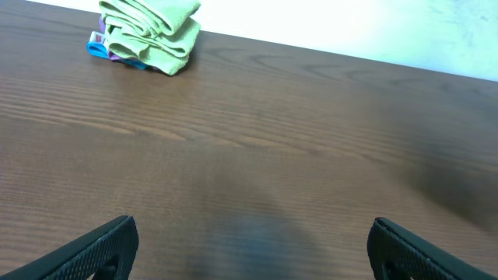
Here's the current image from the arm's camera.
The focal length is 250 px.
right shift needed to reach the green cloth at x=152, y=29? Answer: No.
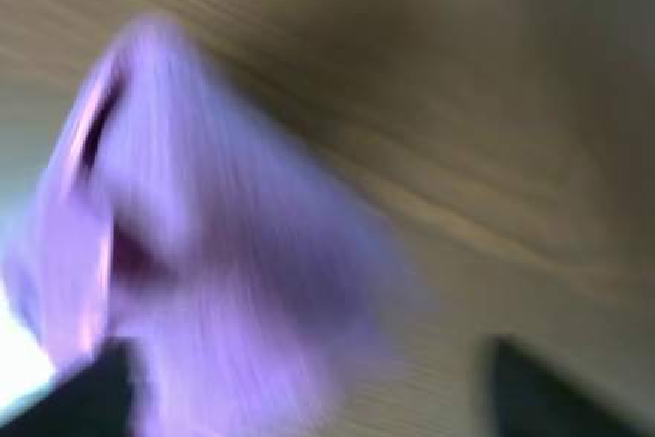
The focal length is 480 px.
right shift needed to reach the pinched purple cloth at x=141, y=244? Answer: No.
